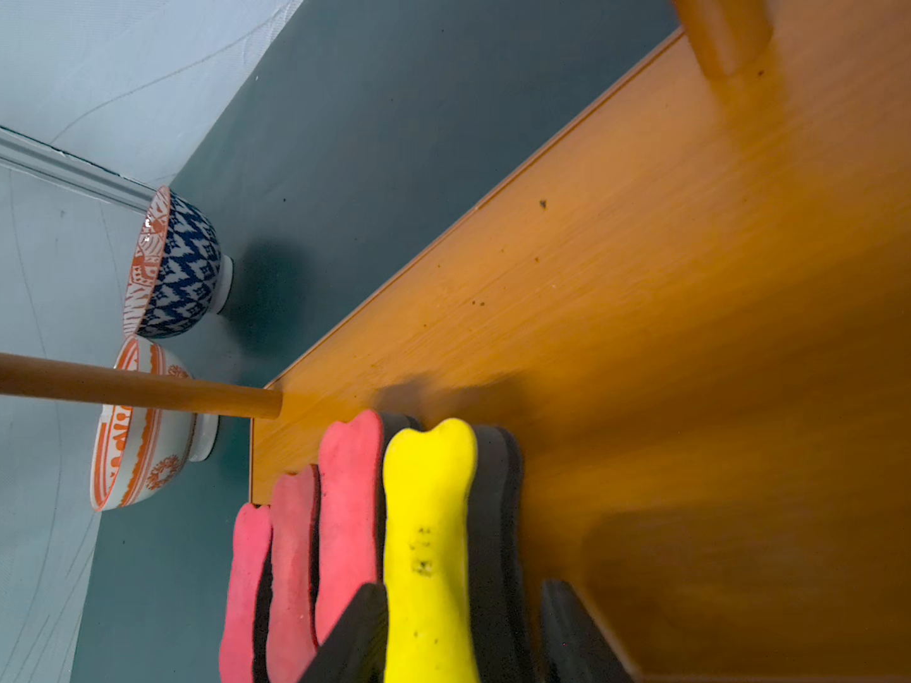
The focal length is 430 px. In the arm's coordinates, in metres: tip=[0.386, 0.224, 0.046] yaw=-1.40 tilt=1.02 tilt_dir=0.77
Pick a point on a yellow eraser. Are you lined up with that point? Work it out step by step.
Yellow eraser: pixel (434, 558)
Where the gripper would land, going straight down: (472, 617)
Error right in the picture ≈ -0.008 m
Error up in the picture ≈ 0.012 m
Picture right, in the arm's axes = (cos(yaw), sin(yaw)) = (cos(-1.40), sin(-1.40)) = (0.170, -0.985)
Picture up, in the arm's axes = (-sin(yaw), cos(yaw)) = (0.985, 0.170)
Move = error right * picture right + error up * picture up = -0.008 * (0.170, -0.985) + 0.012 * (0.985, 0.170) = (0.010, 0.010) m
Goal = tip + move = (0.386, 0.224) + (0.010, 0.010) = (0.396, 0.234) m
Distance to move = sqrt(0.010^2 + 0.010^2) = 0.014 m
Lined up (within 0.02 m)? 0.014 < 0.02, so yes
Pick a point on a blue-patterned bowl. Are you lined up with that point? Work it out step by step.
Blue-patterned bowl: pixel (177, 262)
Where the gripper would land, going straight down: (472, 617)
Error right in the picture ≈ -0.253 m
Error up in the picture ≈ 0.182 m
Picture right, in the arm's axes = (cos(yaw), sin(yaw)) = (cos(-1.40), sin(-1.40)) = (0.170, -0.985)
Picture up, in the arm's axes = (-sin(yaw), cos(yaw)) = (0.985, 0.170)
Move = error right * picture right + error up * picture up = -0.253 * (0.170, -0.985) + 0.182 * (0.985, 0.170) = (0.136, 0.280) m
Goal = tip + move = (0.386, 0.224) + (0.136, 0.280) = (0.522, 0.504) m
Distance to move = sqrt(0.136^2 + 0.280^2) = 0.311 m
Lined up (within 0.02 m)? 0.311 >= 0.02, so no
